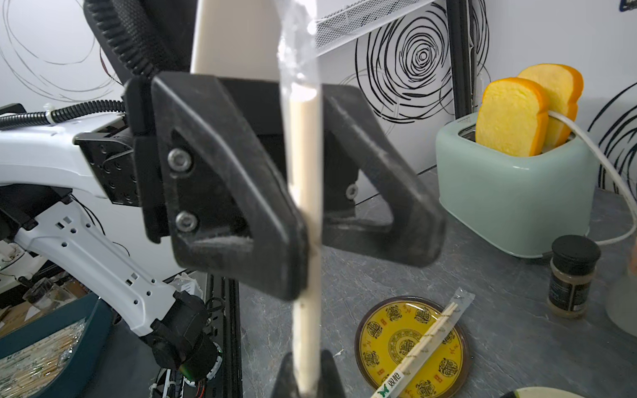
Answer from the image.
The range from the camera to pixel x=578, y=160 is 14.7 inches.
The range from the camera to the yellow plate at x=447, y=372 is 14.3 inches.
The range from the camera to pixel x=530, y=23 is 22.9 inches.
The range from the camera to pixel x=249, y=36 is 4.5 inches.
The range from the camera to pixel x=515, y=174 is 15.5 inches.
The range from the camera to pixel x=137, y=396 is 18.8 inches.
